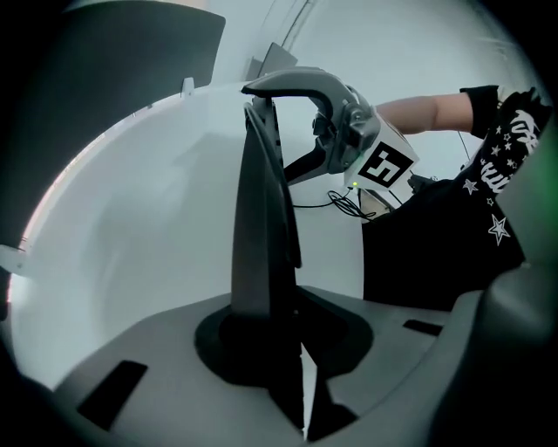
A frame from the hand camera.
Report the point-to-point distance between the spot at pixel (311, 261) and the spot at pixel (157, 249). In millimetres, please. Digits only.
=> 189
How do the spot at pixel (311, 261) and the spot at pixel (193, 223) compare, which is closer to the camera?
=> spot at pixel (193, 223)
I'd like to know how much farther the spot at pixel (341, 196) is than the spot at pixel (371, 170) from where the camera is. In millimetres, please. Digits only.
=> 149
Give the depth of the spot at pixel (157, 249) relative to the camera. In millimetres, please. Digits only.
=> 108
